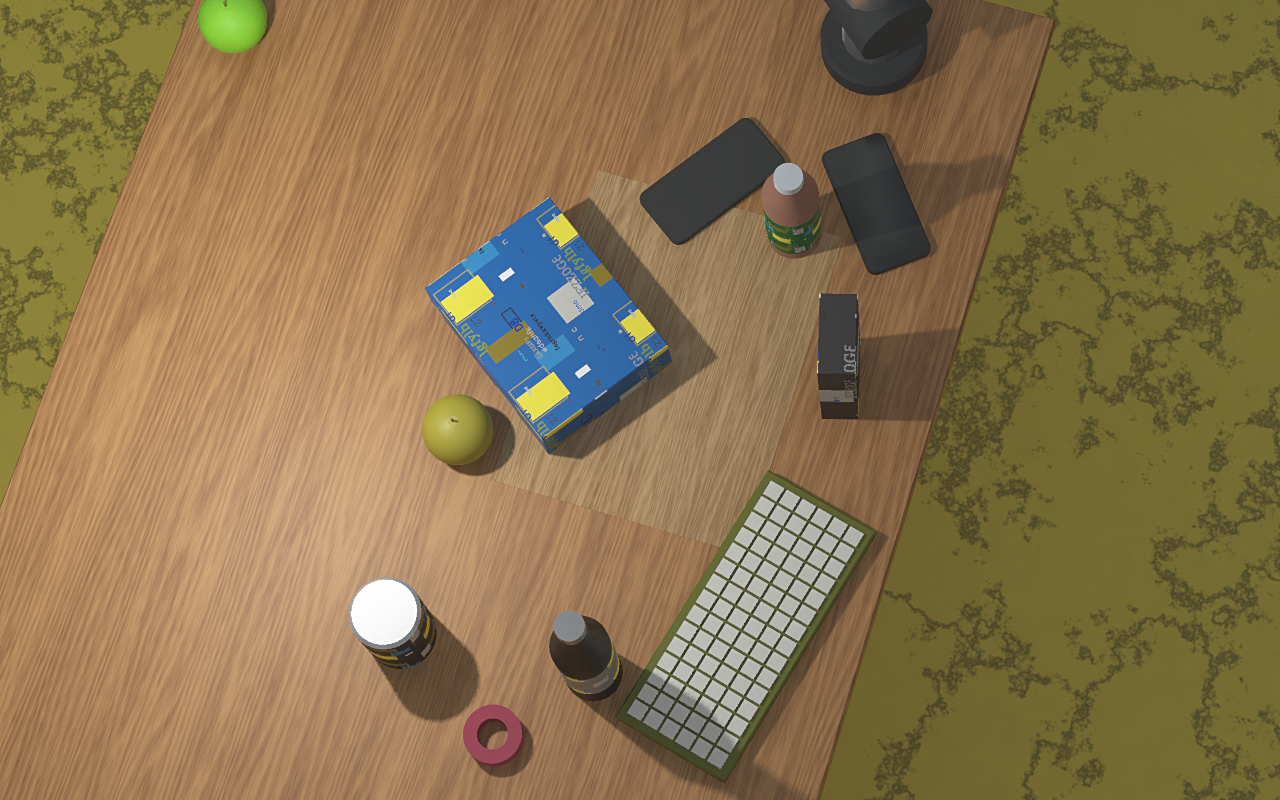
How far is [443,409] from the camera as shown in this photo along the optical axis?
309.5 centimetres

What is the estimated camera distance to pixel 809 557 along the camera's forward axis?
3.07 meters

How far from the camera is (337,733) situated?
3077 mm

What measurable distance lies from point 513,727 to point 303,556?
294 mm

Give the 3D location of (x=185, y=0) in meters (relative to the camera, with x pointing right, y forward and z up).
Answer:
(-0.628, 4.141, 0.552)

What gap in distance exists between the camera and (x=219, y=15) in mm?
3239

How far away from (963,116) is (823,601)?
1.813 ft

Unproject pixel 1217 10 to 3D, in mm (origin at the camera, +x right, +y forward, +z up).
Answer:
(771, 4006, 520)

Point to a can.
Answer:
(392, 622)

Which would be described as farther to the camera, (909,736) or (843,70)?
(909,736)

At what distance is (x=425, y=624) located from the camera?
3.02 metres

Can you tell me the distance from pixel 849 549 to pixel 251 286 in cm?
70.6

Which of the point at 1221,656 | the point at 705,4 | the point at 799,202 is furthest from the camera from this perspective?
the point at 1221,656

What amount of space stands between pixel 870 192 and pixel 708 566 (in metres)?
0.44

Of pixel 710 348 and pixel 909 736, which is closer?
pixel 710 348

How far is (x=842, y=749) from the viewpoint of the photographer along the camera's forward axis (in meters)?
3.77

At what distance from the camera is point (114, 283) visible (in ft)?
10.62

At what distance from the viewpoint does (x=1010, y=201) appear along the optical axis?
3.96 m

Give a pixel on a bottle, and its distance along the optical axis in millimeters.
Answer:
[792, 211], 3053 millimeters
